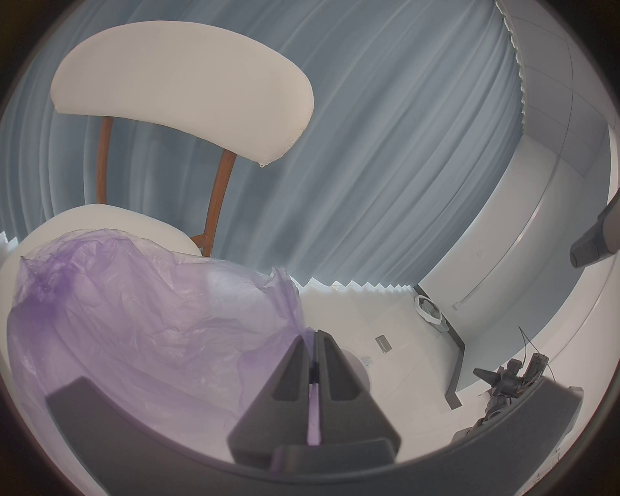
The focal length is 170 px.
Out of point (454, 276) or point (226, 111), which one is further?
point (454, 276)

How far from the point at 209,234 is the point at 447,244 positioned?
2207 millimetres

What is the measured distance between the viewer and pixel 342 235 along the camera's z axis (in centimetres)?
79.7

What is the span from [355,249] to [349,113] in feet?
2.222

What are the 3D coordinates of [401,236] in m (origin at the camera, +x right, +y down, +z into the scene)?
(0.650, -0.088, 1.105)

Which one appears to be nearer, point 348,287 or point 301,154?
point 301,154

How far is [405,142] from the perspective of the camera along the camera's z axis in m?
0.568

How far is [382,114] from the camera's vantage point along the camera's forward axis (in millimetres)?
441

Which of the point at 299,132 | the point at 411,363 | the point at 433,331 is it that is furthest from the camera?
the point at 433,331

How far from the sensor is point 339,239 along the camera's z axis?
804mm

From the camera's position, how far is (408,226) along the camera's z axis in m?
1.061

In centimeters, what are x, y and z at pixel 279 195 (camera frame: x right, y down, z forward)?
(-9.9, -17.5, 53.2)

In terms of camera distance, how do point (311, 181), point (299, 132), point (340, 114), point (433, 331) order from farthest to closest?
point (433, 331) > point (311, 181) > point (340, 114) > point (299, 132)

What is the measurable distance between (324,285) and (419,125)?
1.054 m

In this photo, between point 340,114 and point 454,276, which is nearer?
point 340,114

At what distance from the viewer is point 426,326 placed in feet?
4.736

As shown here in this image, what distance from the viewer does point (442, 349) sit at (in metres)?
1.234

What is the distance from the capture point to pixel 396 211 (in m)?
0.911

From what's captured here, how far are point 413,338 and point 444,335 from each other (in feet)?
2.729

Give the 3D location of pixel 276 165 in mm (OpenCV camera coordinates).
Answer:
(-100, -250, 468)

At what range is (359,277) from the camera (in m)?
1.282

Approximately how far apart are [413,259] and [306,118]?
1569 millimetres

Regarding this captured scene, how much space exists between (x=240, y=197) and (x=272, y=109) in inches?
16.55
